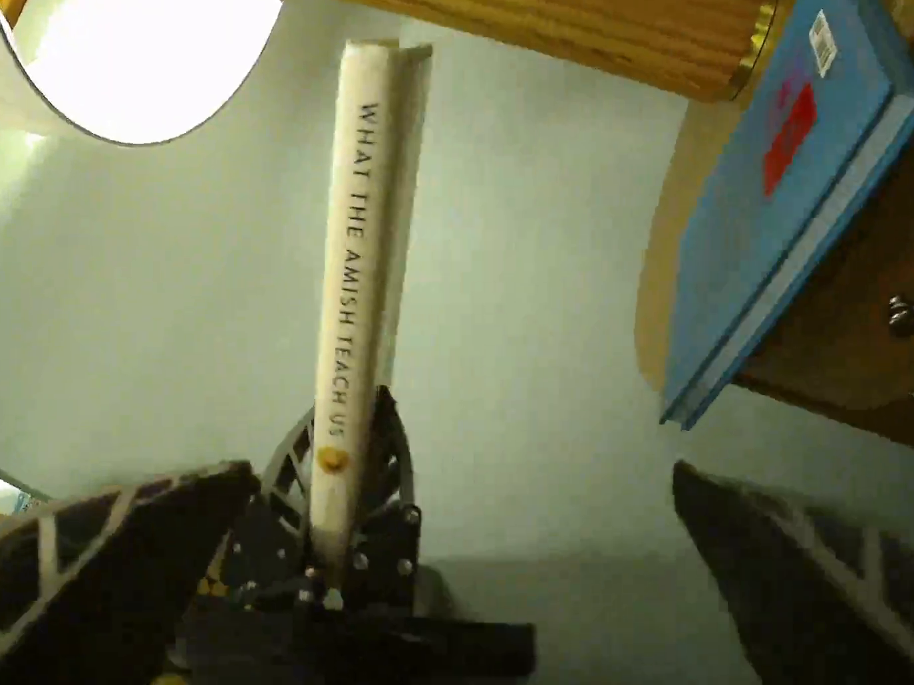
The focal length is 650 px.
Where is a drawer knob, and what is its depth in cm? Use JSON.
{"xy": [909, 320], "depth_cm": 30.0}
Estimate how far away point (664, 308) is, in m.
0.482
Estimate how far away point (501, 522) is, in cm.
78.0
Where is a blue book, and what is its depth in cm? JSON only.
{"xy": [838, 105], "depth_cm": 23.0}
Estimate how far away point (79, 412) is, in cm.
82.8
